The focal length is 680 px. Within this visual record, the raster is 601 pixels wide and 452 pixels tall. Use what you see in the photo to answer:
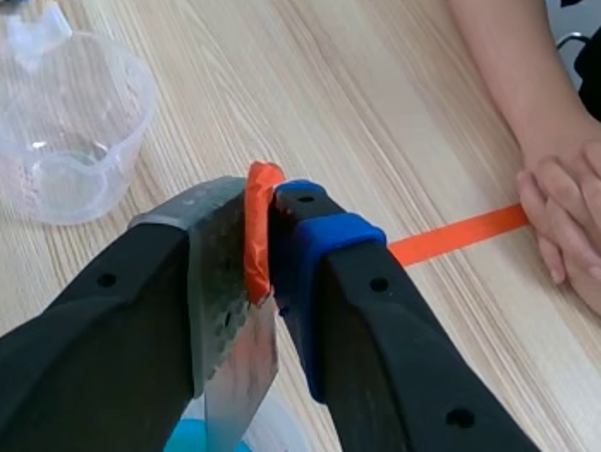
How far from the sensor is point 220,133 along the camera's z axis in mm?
487

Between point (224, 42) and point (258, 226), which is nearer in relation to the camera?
point (258, 226)

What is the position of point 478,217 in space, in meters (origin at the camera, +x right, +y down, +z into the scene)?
(0.139, -0.007, 0.520)

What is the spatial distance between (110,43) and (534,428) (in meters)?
0.358

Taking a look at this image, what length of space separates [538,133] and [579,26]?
0.404 meters

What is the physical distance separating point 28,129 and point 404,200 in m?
0.266

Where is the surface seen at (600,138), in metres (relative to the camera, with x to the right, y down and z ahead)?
(0.228, -0.067, 0.498)

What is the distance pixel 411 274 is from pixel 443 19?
0.292 metres

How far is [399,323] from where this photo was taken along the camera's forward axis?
0.267 feet

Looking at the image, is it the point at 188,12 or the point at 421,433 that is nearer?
the point at 421,433

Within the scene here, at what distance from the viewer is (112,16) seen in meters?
0.513

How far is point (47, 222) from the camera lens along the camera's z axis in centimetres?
40.7

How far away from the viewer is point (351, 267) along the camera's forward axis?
9.6 centimetres

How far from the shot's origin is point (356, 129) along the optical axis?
530mm

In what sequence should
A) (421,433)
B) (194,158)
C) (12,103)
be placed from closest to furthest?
1. (421,433)
2. (12,103)
3. (194,158)

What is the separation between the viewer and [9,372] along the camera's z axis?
0.071 metres

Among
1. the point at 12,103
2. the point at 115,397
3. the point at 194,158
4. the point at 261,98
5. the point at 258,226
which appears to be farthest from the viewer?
the point at 261,98

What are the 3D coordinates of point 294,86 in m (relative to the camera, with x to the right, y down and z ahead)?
(-0.005, -0.111, 0.533)

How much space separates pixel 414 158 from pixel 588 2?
0.454 m

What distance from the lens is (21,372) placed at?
7.1 centimetres

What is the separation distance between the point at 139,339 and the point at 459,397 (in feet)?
0.140

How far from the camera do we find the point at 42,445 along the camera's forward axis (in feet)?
0.230

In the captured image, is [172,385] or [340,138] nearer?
[172,385]
